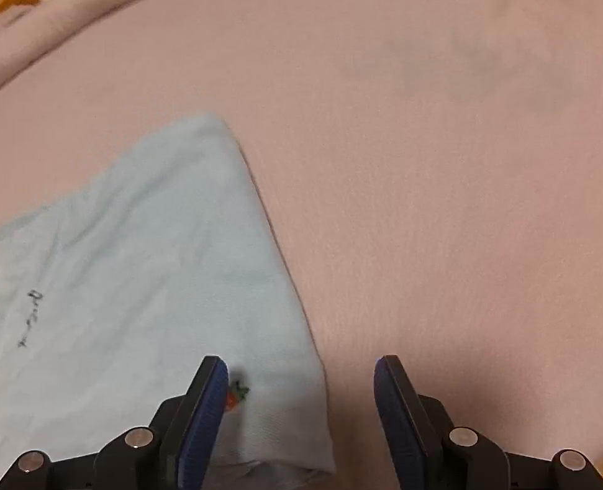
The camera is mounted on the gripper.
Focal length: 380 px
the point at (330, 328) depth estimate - 145 mm.
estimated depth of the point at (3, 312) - 180 mm.
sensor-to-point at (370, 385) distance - 131 mm.
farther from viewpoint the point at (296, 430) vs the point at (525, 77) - The point at (525, 77).
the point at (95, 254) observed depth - 167 mm.
